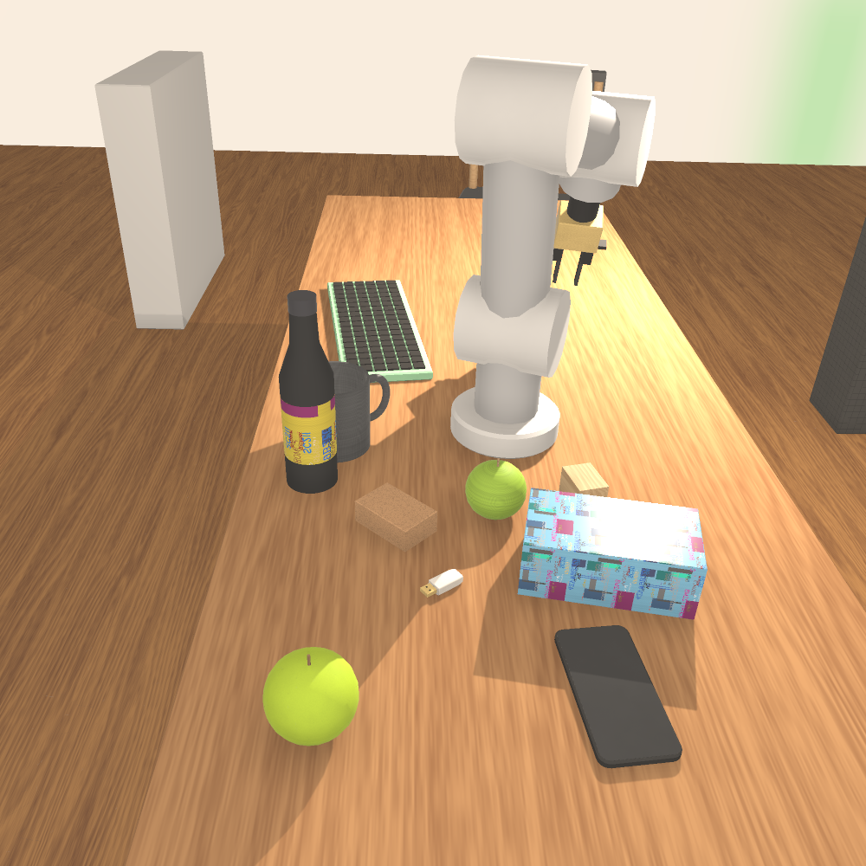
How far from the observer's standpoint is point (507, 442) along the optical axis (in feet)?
3.315

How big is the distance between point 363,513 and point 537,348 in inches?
10.72

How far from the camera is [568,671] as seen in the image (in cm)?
72.9

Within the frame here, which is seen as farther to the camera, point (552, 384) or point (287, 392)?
point (552, 384)

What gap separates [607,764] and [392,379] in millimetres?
661

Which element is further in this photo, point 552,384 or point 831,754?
point 552,384

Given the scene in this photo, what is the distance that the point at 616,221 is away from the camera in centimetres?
407.9

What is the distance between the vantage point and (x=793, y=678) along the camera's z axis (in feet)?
2.426

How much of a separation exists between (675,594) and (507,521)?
0.676 ft

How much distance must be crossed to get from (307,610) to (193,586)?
108.0cm

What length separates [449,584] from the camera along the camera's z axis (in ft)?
2.683

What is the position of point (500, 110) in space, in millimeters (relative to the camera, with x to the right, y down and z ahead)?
(66, -315, 810)

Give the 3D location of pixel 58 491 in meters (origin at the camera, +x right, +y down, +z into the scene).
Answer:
(-0.932, 0.145, 2.063)

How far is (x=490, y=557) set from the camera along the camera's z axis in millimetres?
868

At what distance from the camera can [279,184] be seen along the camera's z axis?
14.603 ft

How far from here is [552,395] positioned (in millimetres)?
1170
